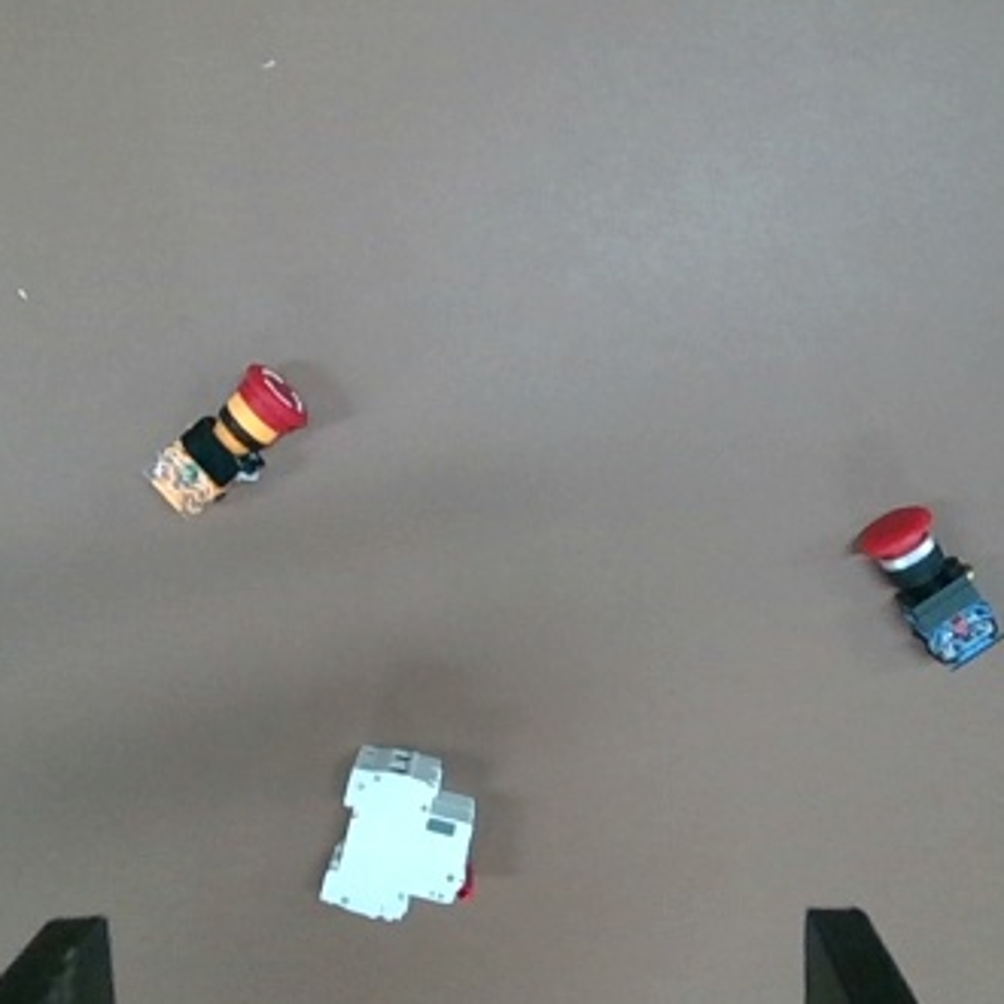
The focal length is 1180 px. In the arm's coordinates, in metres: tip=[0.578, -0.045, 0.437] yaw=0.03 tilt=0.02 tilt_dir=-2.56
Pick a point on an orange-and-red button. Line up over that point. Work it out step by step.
Orange-and-red button: at (220, 445)
Where the gripper would land: (522, 514)
Error right in the picture ≈ -0.144 m
Error up in the picture ≈ 0.040 m
Picture right, in the arm's axes = (cos(yaw), sin(yaw)) = (cos(0.03), sin(0.03)) = (1.000, 0.030)
Picture up, in the arm's axes = (-sin(yaw), cos(yaw)) = (-0.030, 1.000)
Move = error right × picture right + error up × picture up = -0.144 × (1.000, 0.030) + 0.040 × (-0.030, 1.000) = (-0.145, 0.036) m
Goal = tip + move = (0.578, -0.045) + (-0.145, 0.036) = (0.433, -0.009) m
Length of the move = √((-0.145)² + 0.036²) = 0.149 m
Already lined up (within 0.02 m)? 0.149 ≥ 0.02, so no
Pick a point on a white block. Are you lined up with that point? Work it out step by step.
White block: at (400, 838)
Where the gripper would land: (522, 514)
Error right in the picture ≈ -0.064 m
Error up in the picture ≈ -0.156 m
Picture right, in the arm's axes = (cos(yaw), sin(yaw)) = (cos(0.03), sin(0.03)) = (1.000, 0.030)
Picture up, in the arm's axes = (-sin(yaw), cos(yaw)) = (-0.030, 1.000)
Move = error right × picture right + error up × picture up = -0.064 × (1.000, 0.030) + (-0.156) × (-0.030, 1.000) = (-0.059, -0.158) m
Goal = tip + move = (0.578, -0.045) + (-0.059, -0.158) = (0.519, -0.203) m
Length of the move = √((-0.059)² + (-0.158)²) = 0.169 m
Lined up (within 0.02 m)? 0.169 ≥ 0.02, so no
